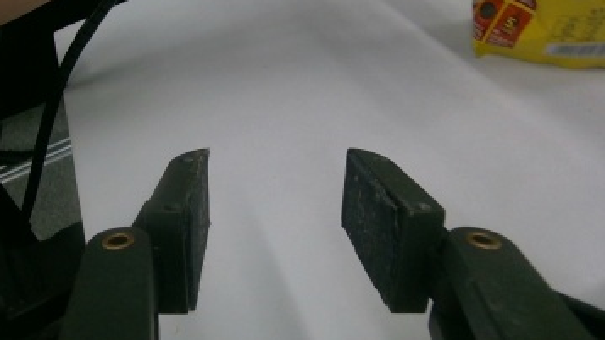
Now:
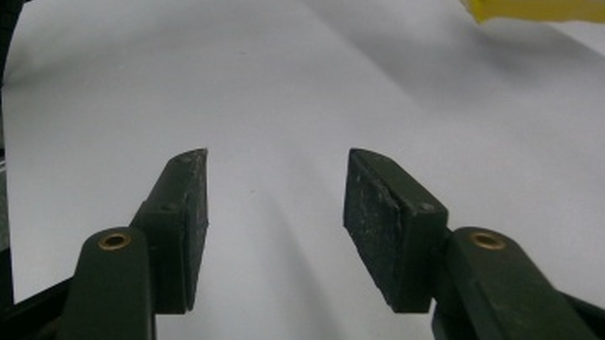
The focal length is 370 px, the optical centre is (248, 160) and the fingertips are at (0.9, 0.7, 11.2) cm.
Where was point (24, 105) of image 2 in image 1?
[82, 104]
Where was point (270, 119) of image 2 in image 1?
[281, 122]
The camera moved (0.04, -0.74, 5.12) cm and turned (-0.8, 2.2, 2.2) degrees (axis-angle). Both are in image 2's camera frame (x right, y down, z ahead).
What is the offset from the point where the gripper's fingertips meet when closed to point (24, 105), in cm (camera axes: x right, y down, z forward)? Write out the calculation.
Same point in image 1: (82, 104)
Lens distortion: small
With the camera's turn undone = (82, 104) rotated by (0.8, -2.2, -2.2) degrees = (62, 104)
Parallax in x = 62 - 24 = 38 px
Pixels from centre = 62 - 248 = -186 px
Depth = (focal length × move right - pixels from centre × move ahead) / parallax = (370 × 0.04 - (-186) × 5.12) / 38 = (14.8 - (-952.32)) / 38 = 967.12 / 38 = 25.5 cm
Right of the camera = (x - centre x) × depth / focal length = (24 - 248) × 25.5 / 370 = -15.4 cm
Down from the camera = (y - centre y) × depth / focal length = (105 - 160) × 25.5 / 370 = -3.8 cm
Offset = (right, down, depth) - fingertips = (-15.4, -3.8, 25.5) - (0.9, 0.7, 11.2) = (-16.3, -4.5, 14.3) cm
Would closing now pinch that exact spot? no
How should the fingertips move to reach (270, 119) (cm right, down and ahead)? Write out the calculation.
Same point in image 1: (281, 122)
Lens distortion: small
With the camera's turn undone = (281, 122) rotated by (0.8, -2.2, -2.2) degrees = (265, 116)
Parallax in x = 265 - 270 = -5 px, too small to triangulate
Depth ≈ 20.2 cm
Right of the camera = (x - centre x) × depth / focal length = (270 - 248) × 20.2 / 370 = 1.2 cm
Down from the camera = (y - centre y) × depth / focal length = (119 - 160) × 20.2 / 370 = -2.2 cm
Offset = (right, down, depth) - fingertips = (1.2, -2.2, 20.2) - (0.9, 0.7, 11.2) = (0.3, -2.9, 9.0) cm
Would closing now pinch that exact spot? no
